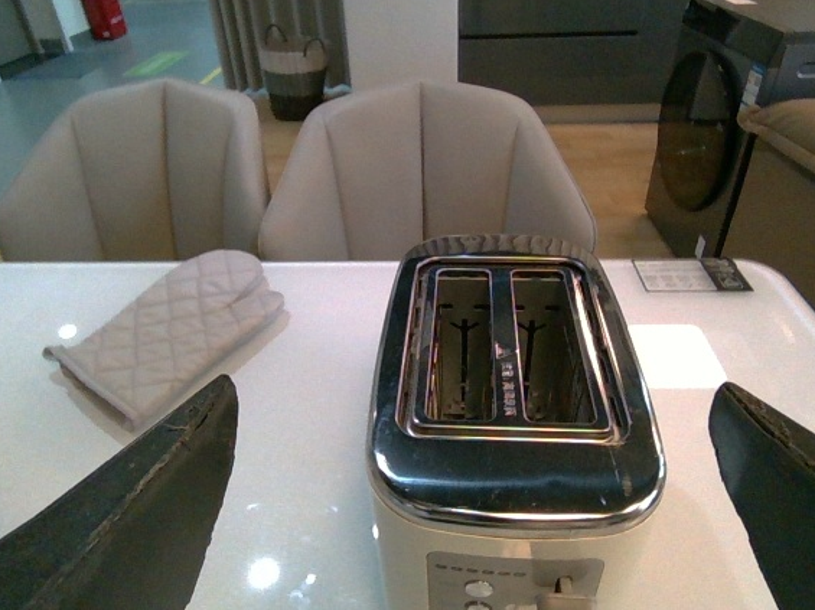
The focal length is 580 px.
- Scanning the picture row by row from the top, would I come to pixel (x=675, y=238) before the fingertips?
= yes
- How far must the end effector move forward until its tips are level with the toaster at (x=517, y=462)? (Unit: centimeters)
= 11.7
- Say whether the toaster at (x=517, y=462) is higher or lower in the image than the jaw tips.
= lower
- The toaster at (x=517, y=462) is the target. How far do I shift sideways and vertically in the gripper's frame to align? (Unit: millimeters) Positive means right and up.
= 36, -148
